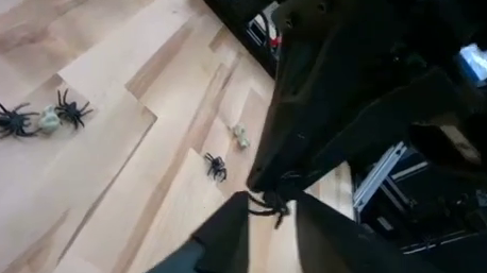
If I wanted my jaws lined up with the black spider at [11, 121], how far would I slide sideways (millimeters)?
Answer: Left by 164 millimetres.
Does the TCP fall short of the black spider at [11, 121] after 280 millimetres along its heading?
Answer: No.
